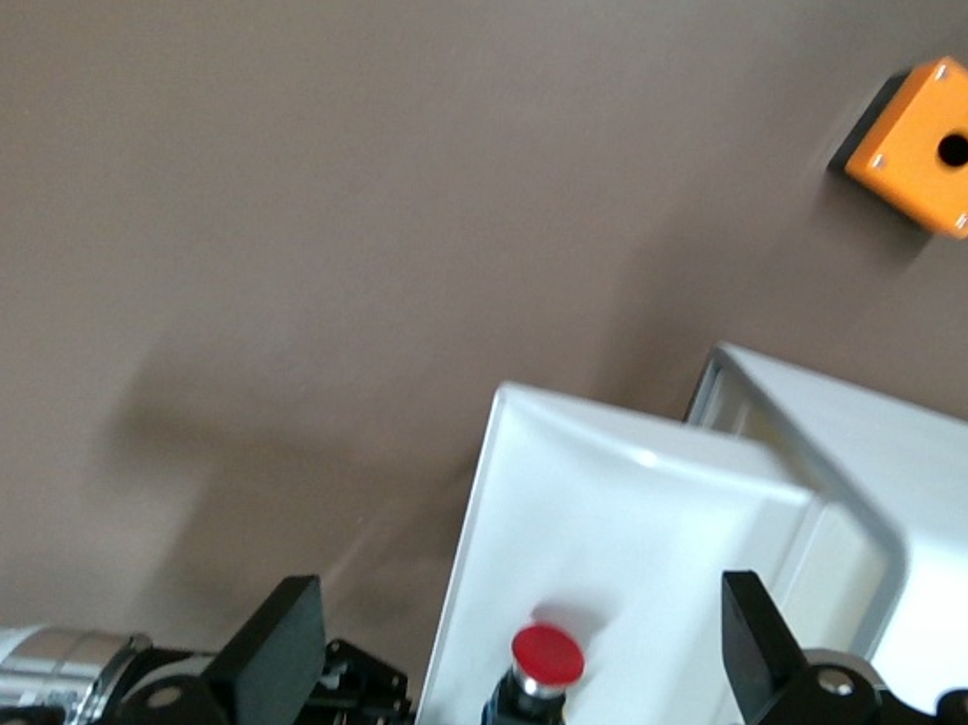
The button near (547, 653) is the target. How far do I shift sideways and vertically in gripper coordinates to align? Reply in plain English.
It's 0.3 cm to the right and 12.0 cm down.

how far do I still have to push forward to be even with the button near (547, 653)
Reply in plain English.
About 16.5 cm.

